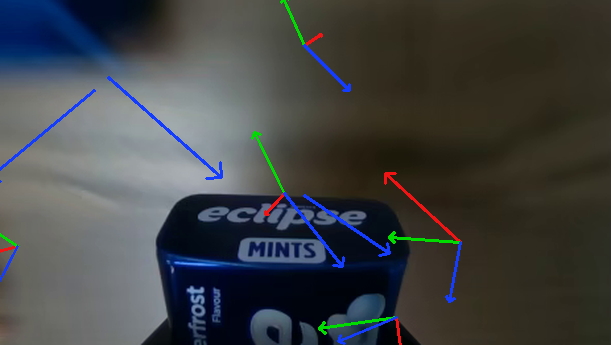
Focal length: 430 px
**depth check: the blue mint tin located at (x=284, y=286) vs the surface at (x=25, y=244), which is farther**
the surface at (x=25, y=244)

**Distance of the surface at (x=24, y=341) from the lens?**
It's roughly 18.7 centimeters from the lens.

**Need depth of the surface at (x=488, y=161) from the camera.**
The depth is 17.9 centimeters.

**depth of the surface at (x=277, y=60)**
17.0 centimeters or so.

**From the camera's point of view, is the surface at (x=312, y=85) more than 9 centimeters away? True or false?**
True.

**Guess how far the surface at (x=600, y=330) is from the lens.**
Roughly 19.2 centimeters.

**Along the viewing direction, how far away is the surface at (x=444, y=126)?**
Estimated at 17.6 centimeters.

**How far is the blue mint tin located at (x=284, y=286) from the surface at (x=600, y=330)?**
~19.0 centimeters

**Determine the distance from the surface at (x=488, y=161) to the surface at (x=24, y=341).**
Around 21.6 centimeters, point to point.

